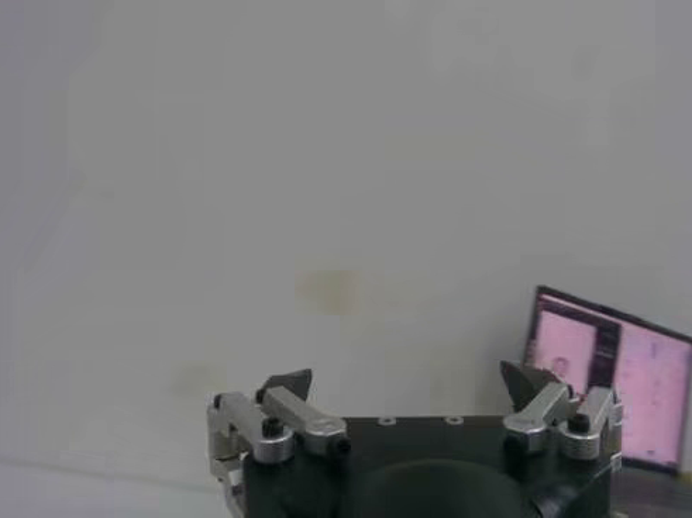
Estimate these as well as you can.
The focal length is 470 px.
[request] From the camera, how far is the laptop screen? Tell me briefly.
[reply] Around 74.4 centimetres.
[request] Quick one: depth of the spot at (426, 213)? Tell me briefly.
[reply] Roughly 77.0 centimetres.
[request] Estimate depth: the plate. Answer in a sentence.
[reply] There isn't a plate in this view.
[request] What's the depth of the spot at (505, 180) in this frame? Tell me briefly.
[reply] 79.5 centimetres or so.
